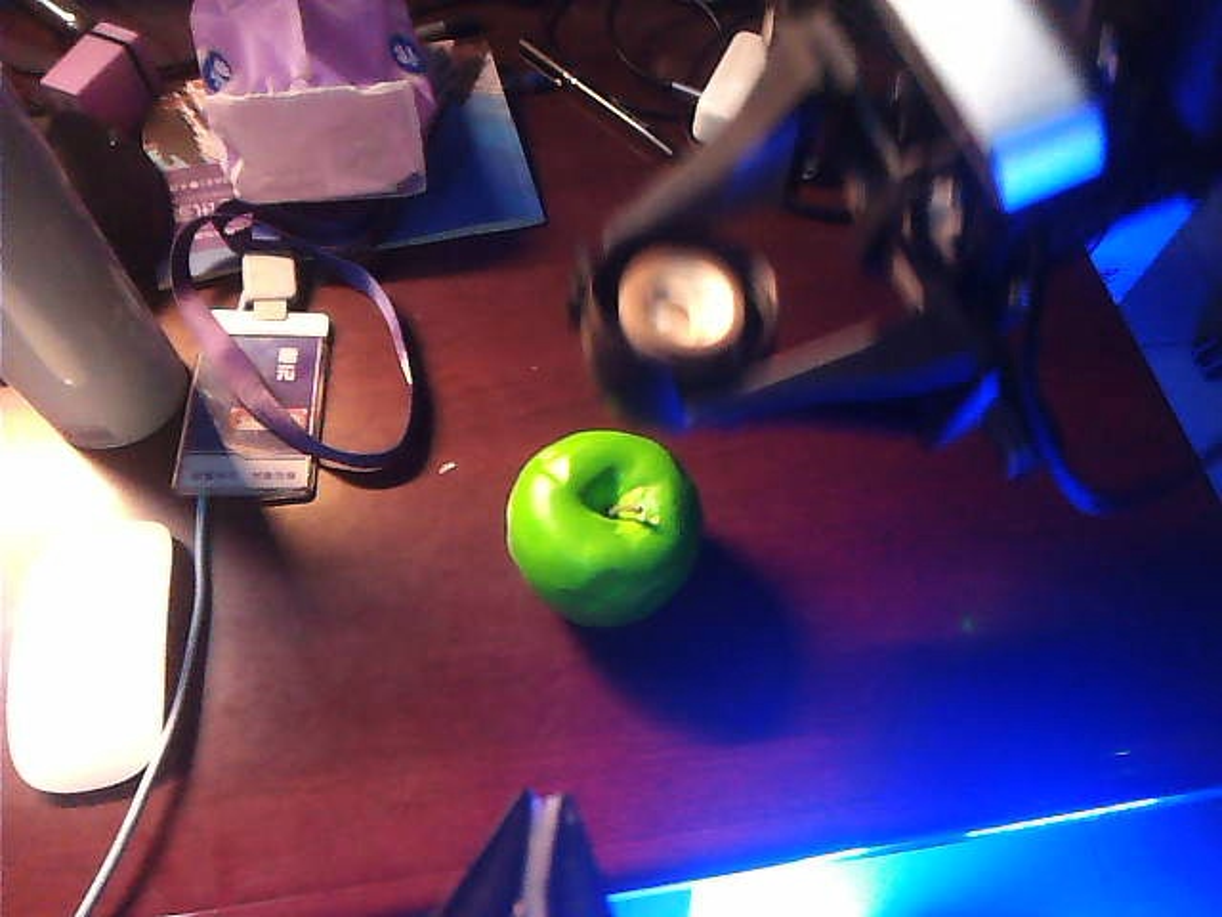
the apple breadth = 77mm
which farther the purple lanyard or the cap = the purple lanyard
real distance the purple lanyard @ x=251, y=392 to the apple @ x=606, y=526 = 203mm
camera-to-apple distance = 333mm
